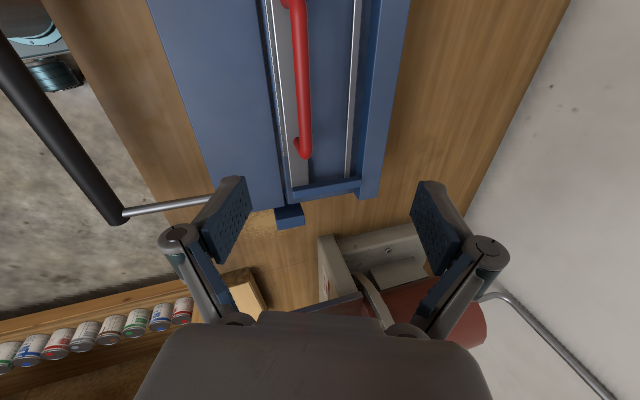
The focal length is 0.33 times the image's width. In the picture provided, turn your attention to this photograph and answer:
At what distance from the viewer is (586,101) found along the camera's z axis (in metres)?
0.353

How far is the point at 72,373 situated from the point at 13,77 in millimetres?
2393

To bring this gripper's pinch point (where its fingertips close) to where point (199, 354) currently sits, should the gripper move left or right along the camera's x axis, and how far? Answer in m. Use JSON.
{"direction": "left", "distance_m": 0.031}

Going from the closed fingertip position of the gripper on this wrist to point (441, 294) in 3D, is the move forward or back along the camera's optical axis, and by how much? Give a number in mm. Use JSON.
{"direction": "back", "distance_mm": 63}

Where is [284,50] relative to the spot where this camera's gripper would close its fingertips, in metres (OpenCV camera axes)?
(-0.037, -0.129, 0.067)

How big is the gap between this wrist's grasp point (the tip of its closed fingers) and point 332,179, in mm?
186

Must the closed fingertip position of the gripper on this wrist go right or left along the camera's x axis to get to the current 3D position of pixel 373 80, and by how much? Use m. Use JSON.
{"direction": "right", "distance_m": 0.049}

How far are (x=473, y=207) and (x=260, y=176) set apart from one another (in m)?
0.553

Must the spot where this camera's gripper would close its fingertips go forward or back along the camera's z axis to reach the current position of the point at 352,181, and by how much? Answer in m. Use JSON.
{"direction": "forward", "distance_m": 0.162}

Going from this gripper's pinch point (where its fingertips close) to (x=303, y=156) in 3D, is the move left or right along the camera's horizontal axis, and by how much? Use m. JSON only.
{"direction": "left", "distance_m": 0.022}

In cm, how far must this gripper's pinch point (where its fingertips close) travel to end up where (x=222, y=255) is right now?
6.6

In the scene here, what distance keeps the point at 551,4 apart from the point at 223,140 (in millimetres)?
511

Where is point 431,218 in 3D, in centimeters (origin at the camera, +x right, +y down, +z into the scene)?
(5.2, 0.9, 10.8)

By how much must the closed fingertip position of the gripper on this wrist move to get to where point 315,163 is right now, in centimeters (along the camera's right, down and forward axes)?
(-1.2, -4.4, 16.1)

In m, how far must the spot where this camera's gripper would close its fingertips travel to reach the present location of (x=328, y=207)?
0.323

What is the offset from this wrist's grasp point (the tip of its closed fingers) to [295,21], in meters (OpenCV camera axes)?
(-0.022, -0.119, 0.021)

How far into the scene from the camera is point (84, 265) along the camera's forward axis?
1.384m

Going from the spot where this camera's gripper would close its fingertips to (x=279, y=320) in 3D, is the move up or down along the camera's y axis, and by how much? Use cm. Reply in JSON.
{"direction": "down", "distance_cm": 3.4}

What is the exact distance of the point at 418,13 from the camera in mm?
301

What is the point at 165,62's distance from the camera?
259mm
